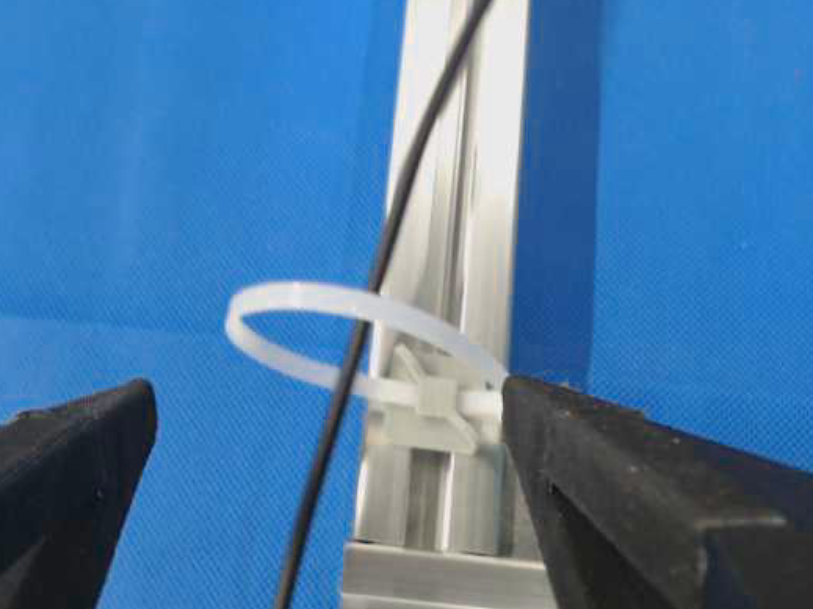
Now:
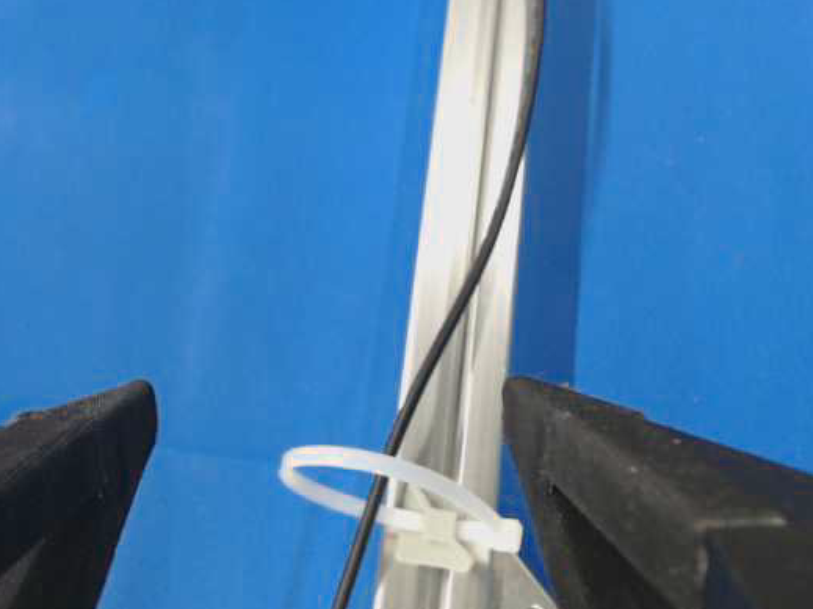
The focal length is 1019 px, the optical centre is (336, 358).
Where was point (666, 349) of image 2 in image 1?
[707, 186]
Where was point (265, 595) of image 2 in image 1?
[222, 494]
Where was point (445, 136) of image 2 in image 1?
out of view
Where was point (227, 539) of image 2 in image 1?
[174, 428]
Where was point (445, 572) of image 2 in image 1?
[445, 455]
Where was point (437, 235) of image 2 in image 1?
[425, 44]
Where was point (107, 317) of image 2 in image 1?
[20, 164]
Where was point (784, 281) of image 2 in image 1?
out of view
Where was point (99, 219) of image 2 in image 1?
[8, 48]
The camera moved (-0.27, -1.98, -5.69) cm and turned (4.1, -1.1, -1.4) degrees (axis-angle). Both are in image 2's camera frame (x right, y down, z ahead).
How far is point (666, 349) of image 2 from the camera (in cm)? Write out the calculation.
In image 1: (707, 186)
Lens distortion: small
With the camera's turn undone = (707, 186) rotated by (-4.1, 1.1, 1.4) degrees = (729, 269)
Disparity in y = 269 - 349 = -80 px
Pixels from centre = 269 - 358 = -89 px
Depth = (focal length × move down - pixels from centre × move ahead) / disparity = (1019 × (-1.98) - (-89) × (-5.69)) / (-80) = (-2017.62 - 506.41) / (-80) = -2524.03 / (-80) = 31.6 cm
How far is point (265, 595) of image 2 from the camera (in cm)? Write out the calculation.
In image 1: (222, 494)
Lens distortion: small
With the camera's turn undone = (222, 494) rotated by (-4.1, 1.1, 1.4) degrees = (236, 566)
Disparity in x = 236 - 265 = -29 px
Pixels from centre = 236 - 336 = -100 px
Depth = (focal length × move right - pixels from centre × move ahead) / disparity = (1019 × (-0.27) - (-100) × (-5.69)) / (-29) = (-275.13 - 569) / (-29) = -844.13 / (-29) = 29.1 cm
